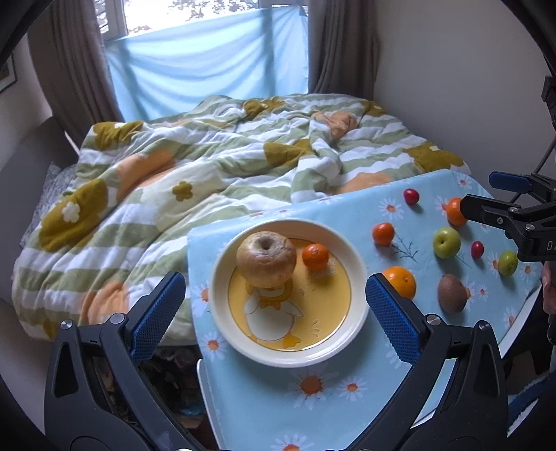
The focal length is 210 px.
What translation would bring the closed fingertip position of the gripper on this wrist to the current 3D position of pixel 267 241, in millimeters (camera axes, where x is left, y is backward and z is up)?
(11, -125, 0)

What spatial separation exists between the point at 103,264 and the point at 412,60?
164.6cm

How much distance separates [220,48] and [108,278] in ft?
4.443

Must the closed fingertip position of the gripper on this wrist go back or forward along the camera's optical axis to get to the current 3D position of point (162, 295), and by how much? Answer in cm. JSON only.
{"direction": "back", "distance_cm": 4.7}

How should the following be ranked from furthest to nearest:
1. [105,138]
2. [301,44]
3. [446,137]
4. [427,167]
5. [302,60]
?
[302,60] → [301,44] → [446,137] → [105,138] → [427,167]

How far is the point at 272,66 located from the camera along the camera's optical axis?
3.982 feet

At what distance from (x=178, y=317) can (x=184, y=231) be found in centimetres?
24.5

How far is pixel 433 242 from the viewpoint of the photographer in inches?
11.21

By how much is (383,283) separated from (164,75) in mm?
1509

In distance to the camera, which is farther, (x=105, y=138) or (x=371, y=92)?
(x=371, y=92)

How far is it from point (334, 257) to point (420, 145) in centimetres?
75.5

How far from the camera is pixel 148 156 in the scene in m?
0.652

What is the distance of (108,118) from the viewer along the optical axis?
92.2 cm

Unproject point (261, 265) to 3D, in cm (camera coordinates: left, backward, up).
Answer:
(1.6, -22.9, -5.8)

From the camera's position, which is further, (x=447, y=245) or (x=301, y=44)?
(x=301, y=44)

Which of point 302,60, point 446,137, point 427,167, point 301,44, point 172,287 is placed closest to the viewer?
point 172,287

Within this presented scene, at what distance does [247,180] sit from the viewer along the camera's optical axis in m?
0.689

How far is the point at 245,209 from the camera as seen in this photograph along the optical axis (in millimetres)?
559

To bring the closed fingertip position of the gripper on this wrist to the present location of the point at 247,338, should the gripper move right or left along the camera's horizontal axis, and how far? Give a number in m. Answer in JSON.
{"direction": "left", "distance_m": 0.035}

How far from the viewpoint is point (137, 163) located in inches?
24.74

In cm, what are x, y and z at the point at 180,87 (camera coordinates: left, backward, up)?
(62.8, -111.9, 81.5)

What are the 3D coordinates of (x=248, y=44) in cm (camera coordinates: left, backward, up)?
(18.2, -105.2, 107.5)

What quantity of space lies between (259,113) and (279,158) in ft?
1.445

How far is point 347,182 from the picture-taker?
662 mm

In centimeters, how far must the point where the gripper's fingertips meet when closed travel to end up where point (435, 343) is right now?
10.0

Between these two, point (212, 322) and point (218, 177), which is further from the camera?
point (218, 177)

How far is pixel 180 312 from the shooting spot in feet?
1.344
